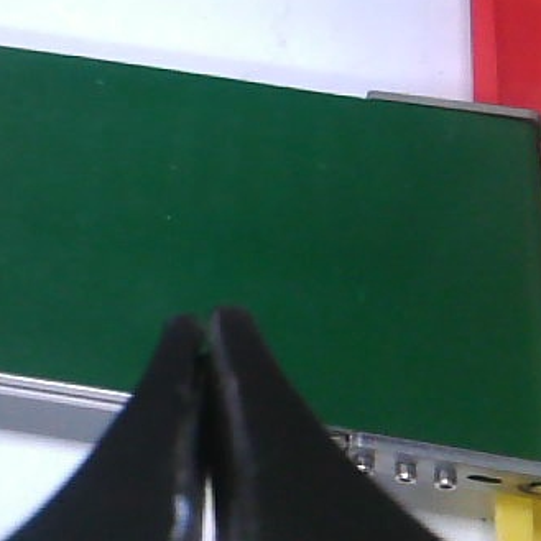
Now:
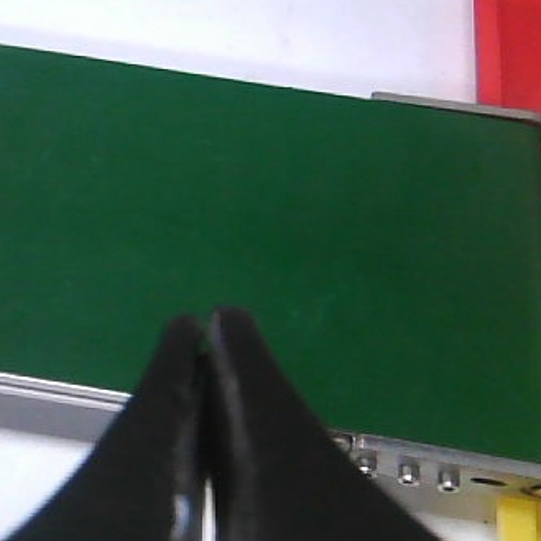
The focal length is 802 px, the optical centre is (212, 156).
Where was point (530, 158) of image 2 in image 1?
[526, 156]
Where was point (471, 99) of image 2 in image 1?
[467, 97]
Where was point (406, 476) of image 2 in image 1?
[403, 473]
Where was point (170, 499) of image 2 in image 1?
on the gripper
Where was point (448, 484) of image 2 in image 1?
[445, 481]
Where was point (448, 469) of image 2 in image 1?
[445, 467]
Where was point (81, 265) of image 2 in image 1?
[78, 265]
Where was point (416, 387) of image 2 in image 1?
[414, 385]
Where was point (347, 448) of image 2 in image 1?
[344, 446]
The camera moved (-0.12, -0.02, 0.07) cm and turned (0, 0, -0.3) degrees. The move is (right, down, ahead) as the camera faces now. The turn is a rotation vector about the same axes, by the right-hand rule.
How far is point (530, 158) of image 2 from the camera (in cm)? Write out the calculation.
In image 1: (526, 156)
Lens distortion: small
Corrected for the turn = (526, 156) rotated by (0, 0, 0.3) degrees = (526, 158)
Shift in x = 526 - 530 = -4 px, too small to triangulate
Estimated depth ~ 34.8 cm
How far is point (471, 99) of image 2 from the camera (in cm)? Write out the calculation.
In image 1: (467, 97)
Lens distortion: small
Corrected for the turn = (467, 97) rotated by (0, 0, 0.3) degrees = (467, 98)
Shift in x = 467 - 471 = -4 px, too small to triangulate
Estimated depth ~ 45.2 cm
